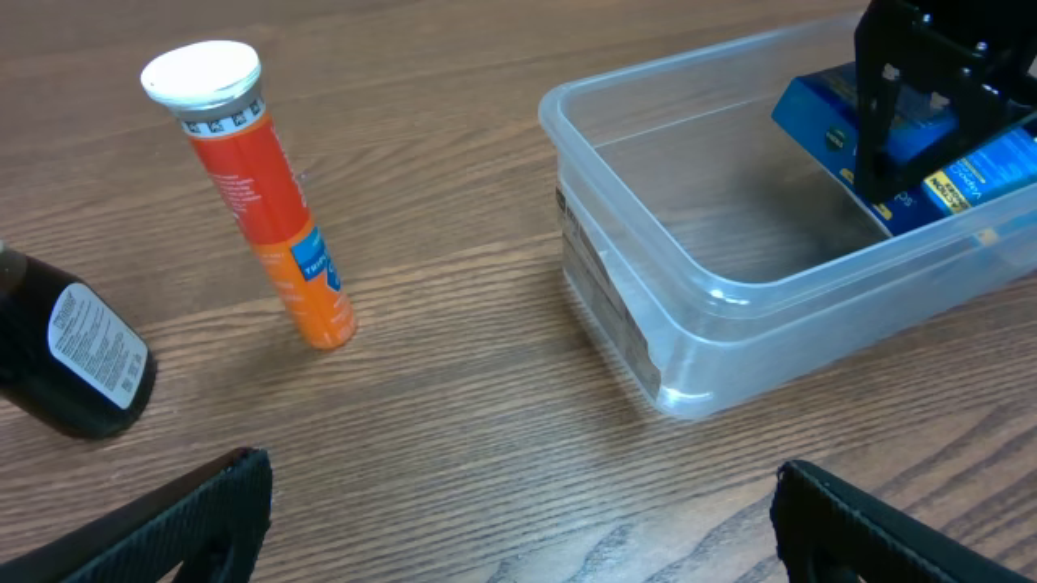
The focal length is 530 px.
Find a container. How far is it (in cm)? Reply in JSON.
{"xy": [772, 293], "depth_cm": 16.2}
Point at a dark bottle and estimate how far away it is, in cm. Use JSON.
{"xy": [76, 363], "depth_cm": 20.3}
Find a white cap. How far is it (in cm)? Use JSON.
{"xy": [196, 78], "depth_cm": 15.7}
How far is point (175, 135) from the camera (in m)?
0.389
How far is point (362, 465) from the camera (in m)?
0.221
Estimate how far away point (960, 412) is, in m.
0.229
